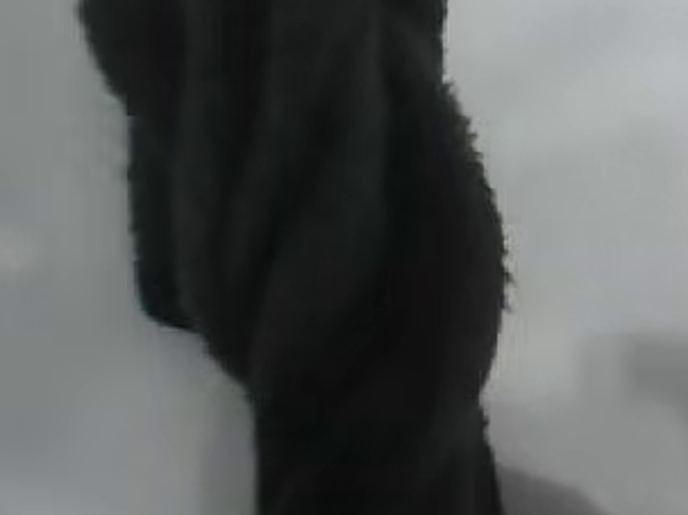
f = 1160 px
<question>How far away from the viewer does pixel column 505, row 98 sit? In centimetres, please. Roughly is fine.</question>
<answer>14 cm</answer>
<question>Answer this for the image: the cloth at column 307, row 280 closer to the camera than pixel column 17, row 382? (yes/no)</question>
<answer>yes</answer>
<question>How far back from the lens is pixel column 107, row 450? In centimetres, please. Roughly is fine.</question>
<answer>15 cm</answer>
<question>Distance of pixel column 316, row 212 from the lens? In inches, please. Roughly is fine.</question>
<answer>5 in</answer>
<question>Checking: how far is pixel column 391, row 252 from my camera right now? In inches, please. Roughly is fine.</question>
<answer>5 in</answer>
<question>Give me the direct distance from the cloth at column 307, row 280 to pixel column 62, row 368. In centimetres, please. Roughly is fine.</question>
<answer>5 cm</answer>
